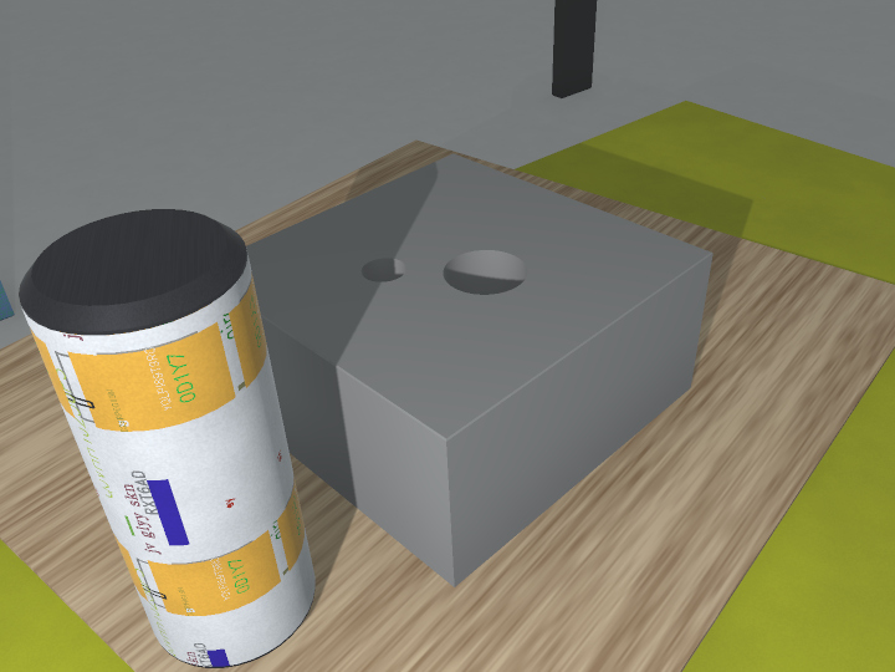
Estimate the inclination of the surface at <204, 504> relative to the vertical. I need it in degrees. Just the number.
0

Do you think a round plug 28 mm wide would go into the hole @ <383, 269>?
No.

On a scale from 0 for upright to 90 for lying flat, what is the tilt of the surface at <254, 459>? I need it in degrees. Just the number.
0

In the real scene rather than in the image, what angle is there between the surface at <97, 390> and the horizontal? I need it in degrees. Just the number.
90

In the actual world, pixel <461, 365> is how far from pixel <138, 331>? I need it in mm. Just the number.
113

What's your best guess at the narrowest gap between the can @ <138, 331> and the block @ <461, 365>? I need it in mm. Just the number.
28

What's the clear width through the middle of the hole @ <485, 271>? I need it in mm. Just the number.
32

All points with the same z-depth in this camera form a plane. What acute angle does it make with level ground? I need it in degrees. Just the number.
54

